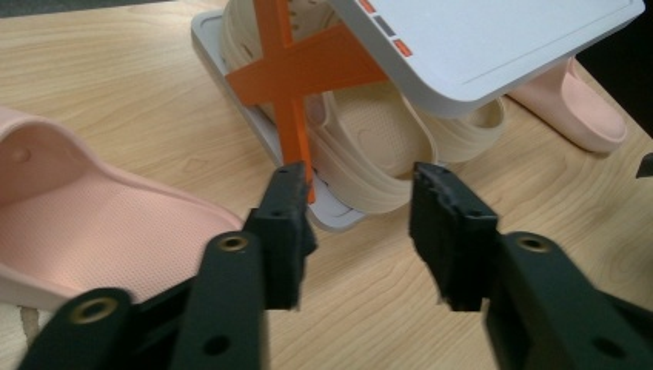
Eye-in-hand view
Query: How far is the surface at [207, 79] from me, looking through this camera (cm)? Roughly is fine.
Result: 32
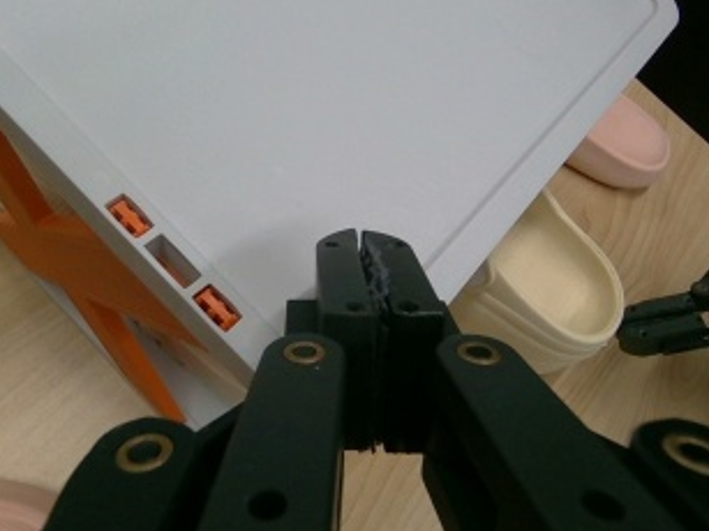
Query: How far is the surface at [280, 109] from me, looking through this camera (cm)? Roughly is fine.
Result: 13
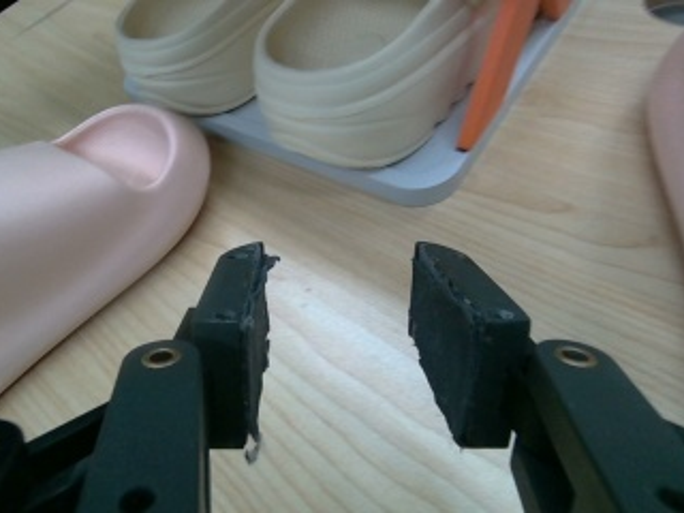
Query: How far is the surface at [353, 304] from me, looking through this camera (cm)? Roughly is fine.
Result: 20
